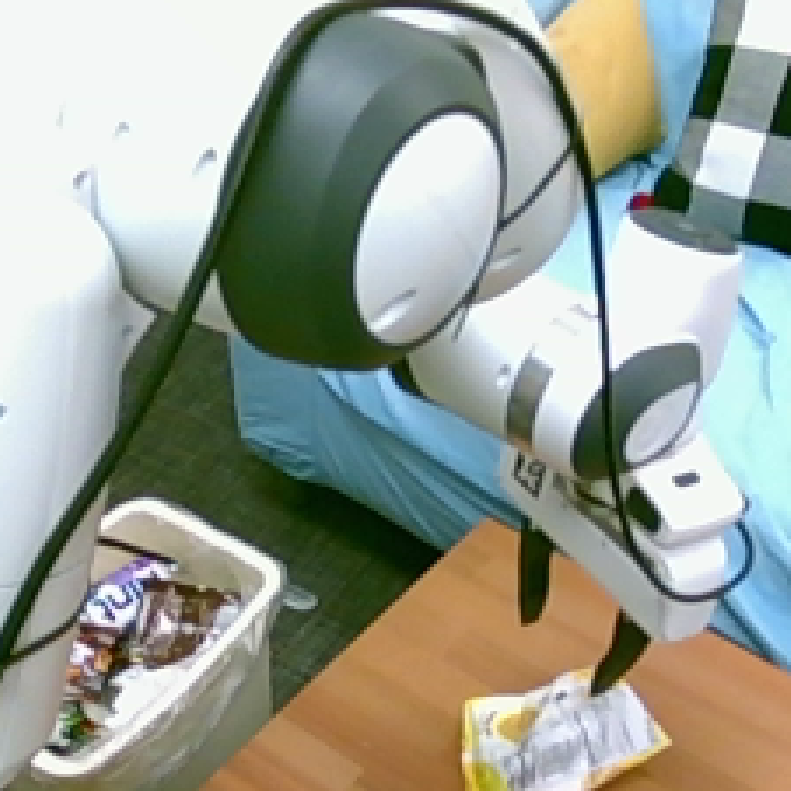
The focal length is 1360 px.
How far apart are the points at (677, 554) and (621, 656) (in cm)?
12.4
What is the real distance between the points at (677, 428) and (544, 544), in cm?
21.4
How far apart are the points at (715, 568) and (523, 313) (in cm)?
22.1
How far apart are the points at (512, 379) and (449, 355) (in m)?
0.04
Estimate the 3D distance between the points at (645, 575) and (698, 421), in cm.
10.5
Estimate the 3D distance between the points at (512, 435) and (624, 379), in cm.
7.6
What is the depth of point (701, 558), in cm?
86.1
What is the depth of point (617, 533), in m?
0.91
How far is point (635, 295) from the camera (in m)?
0.76
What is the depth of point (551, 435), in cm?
76.2
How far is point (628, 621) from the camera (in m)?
0.93
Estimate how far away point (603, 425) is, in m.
0.75
